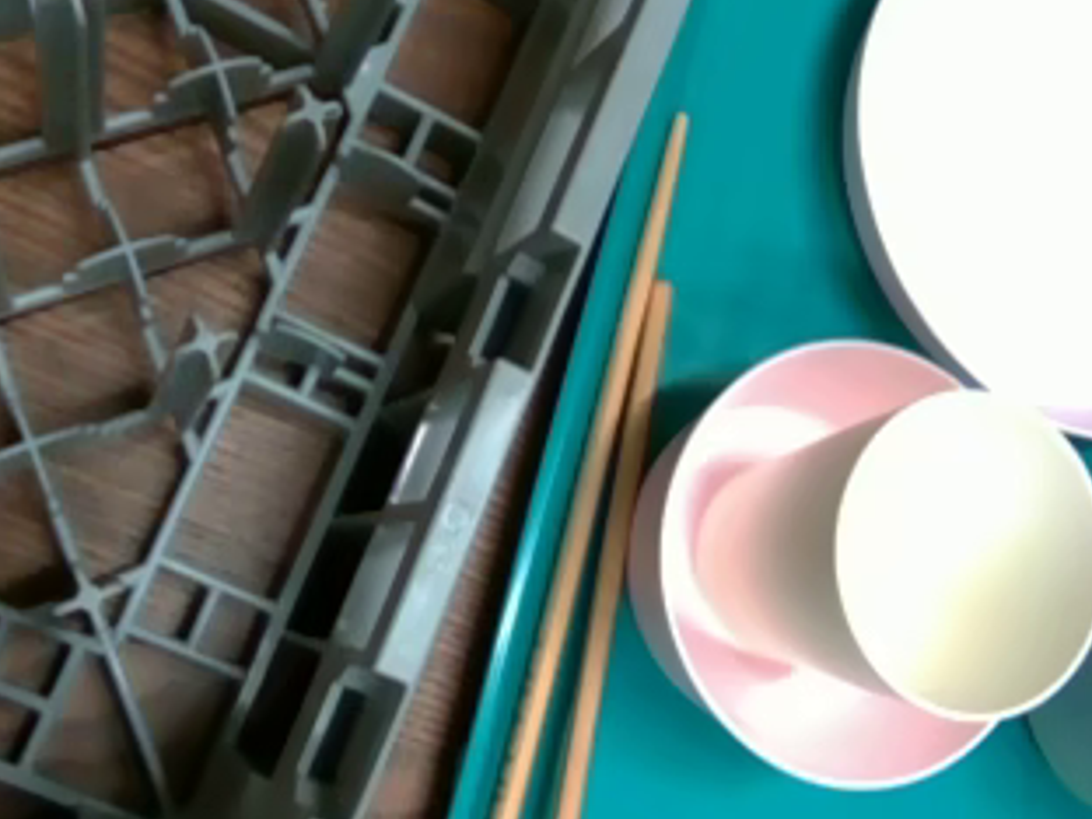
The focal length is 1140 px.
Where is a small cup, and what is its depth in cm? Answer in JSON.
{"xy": [901, 547], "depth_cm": 26.3}
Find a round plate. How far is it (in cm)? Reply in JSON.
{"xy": [1079, 141], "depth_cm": 38.8}
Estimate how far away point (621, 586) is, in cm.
33.3
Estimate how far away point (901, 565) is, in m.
0.26
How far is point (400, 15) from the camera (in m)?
0.32
